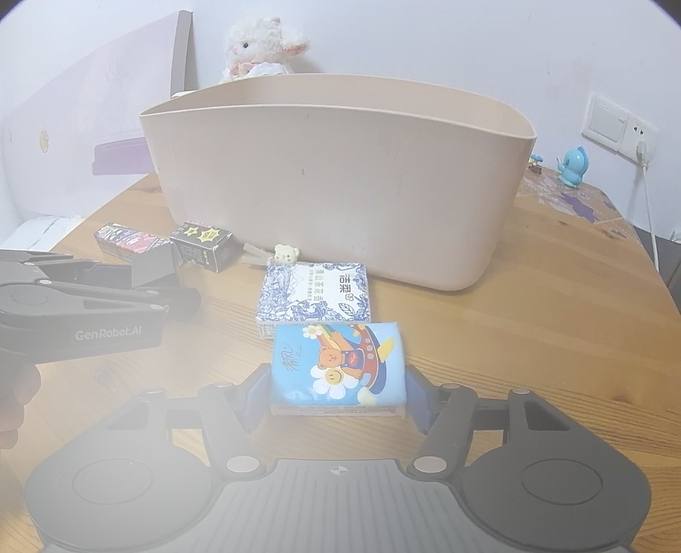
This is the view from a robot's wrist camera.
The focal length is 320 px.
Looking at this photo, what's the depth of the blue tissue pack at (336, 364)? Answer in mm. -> 133 millimeters.
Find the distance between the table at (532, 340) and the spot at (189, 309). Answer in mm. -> 225 millimeters.
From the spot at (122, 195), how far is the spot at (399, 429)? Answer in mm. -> 437 millimeters.
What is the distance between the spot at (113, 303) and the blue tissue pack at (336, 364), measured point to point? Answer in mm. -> 103 millimeters.
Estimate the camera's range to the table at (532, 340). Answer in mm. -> 185 millimeters.
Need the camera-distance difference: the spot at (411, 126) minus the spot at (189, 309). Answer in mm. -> -53 millimeters.
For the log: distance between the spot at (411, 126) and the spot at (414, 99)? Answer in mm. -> 201 millimeters.
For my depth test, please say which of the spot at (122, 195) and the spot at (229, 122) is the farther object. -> The spot at (122, 195).
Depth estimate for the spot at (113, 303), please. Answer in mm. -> 114 millimeters.
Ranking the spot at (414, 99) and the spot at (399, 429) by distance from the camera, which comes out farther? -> The spot at (414, 99).
